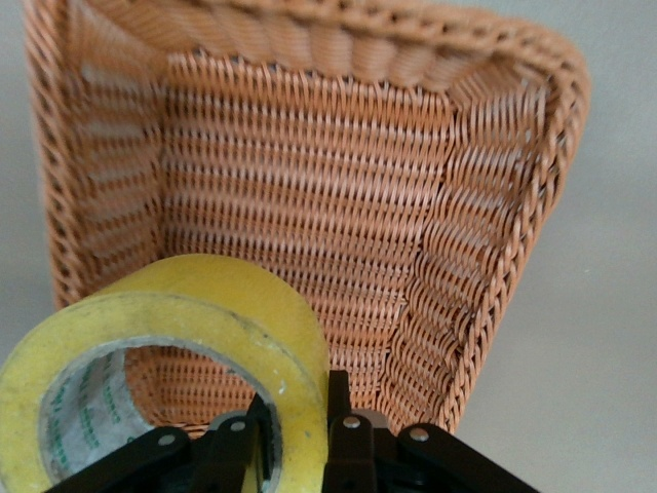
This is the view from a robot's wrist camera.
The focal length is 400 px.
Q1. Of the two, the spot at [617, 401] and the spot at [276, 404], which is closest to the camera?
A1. spot at [276, 404]

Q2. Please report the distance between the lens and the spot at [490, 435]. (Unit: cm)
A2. 33.7

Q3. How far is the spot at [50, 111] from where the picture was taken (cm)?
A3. 17.7

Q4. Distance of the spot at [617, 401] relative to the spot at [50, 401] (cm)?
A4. 38.9

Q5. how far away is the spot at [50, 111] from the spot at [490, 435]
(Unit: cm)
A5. 37.9

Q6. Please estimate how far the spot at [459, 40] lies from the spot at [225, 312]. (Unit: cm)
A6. 14.8

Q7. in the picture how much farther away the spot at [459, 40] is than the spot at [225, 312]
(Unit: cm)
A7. 5.6

